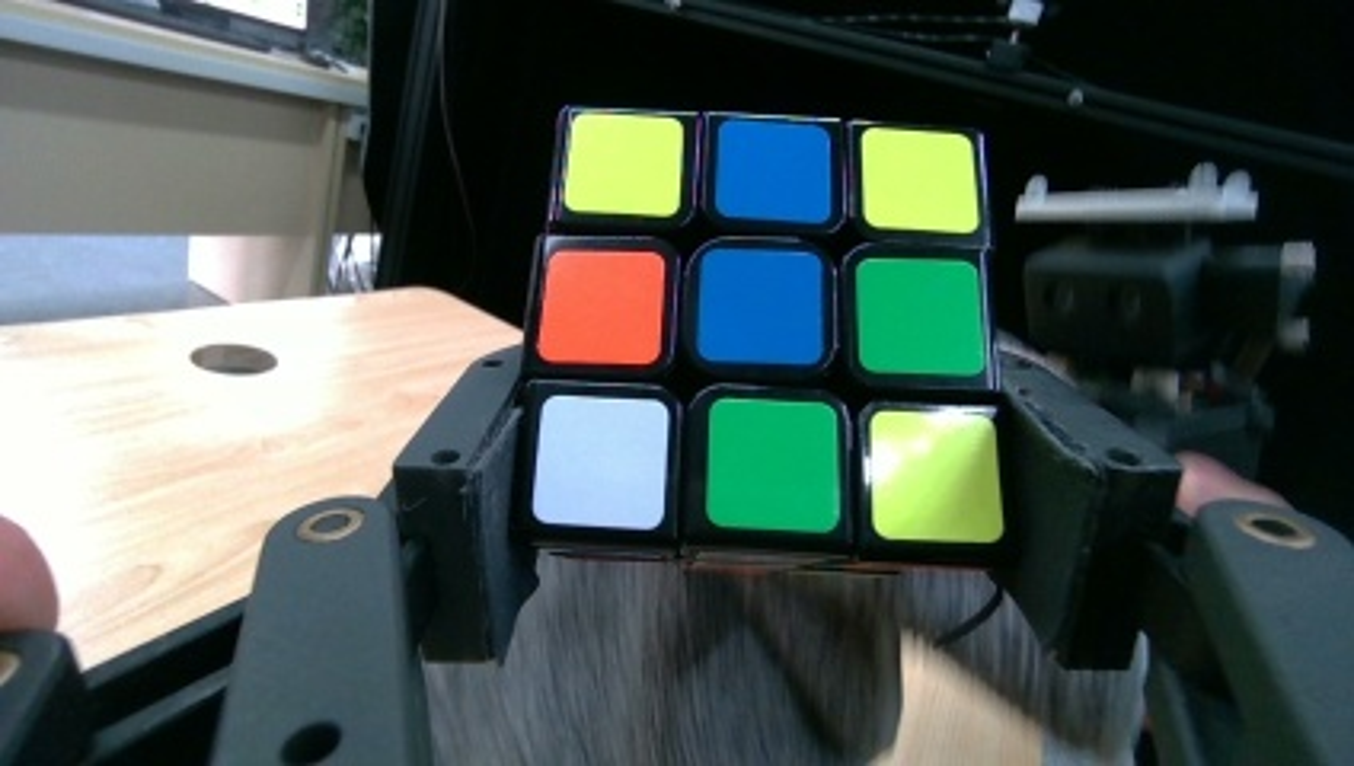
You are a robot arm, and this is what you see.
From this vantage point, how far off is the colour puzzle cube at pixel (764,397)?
8.8 cm.
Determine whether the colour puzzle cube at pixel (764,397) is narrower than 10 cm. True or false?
true
